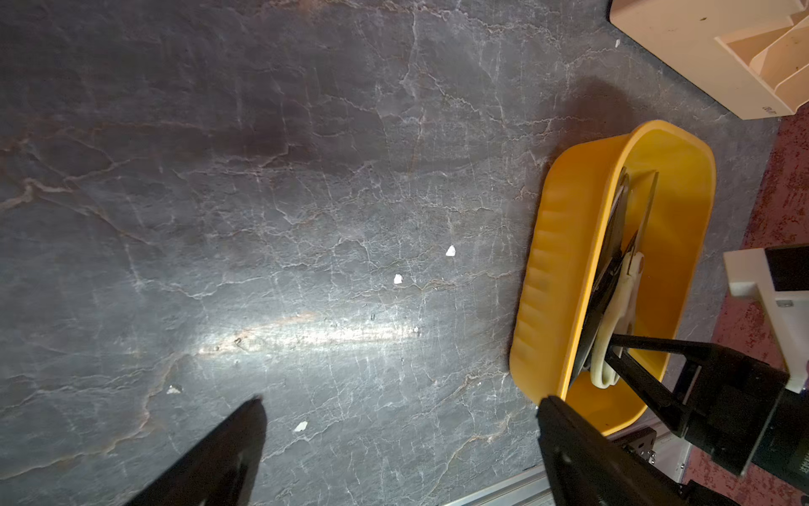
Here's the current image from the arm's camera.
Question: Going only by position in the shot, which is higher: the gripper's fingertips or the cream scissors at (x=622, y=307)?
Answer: The cream scissors at (x=622, y=307).

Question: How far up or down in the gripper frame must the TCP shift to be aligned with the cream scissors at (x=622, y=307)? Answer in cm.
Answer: Down: 7.2 cm.

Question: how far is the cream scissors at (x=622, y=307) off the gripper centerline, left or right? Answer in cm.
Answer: Right: 20.2 cm.

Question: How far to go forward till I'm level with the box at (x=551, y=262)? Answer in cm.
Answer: 13.8 cm.

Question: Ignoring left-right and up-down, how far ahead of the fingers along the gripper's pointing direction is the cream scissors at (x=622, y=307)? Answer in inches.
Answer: 5.8 in.

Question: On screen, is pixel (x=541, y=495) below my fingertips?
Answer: Yes.

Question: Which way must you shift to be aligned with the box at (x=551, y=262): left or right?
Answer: Right.

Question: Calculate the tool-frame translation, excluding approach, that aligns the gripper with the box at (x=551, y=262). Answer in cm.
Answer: Right: 12.1 cm and down: 2.3 cm.

